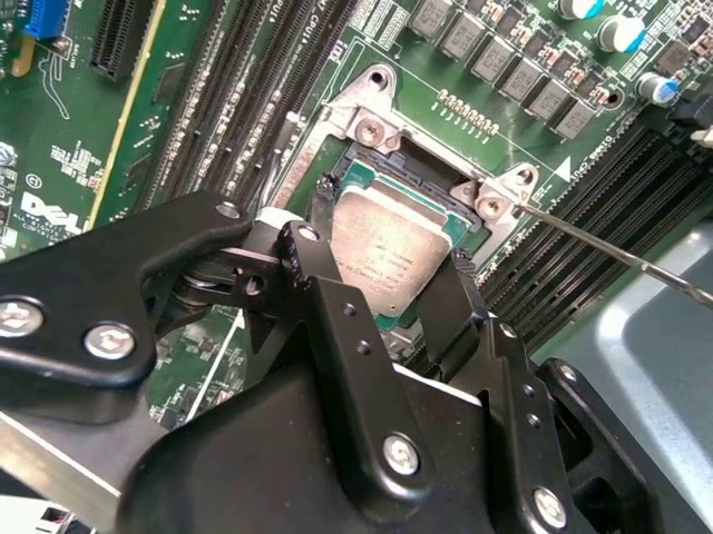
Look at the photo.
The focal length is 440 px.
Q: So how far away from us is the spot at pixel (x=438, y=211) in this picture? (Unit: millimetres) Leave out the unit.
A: 142
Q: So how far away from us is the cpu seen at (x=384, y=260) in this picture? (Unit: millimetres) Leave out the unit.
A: 147
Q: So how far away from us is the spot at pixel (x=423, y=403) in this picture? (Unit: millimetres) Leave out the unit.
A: 84
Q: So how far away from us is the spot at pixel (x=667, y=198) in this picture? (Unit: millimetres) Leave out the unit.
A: 143
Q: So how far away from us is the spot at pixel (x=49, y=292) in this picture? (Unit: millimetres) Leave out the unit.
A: 63
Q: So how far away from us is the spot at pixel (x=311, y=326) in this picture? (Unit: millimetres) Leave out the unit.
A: 85
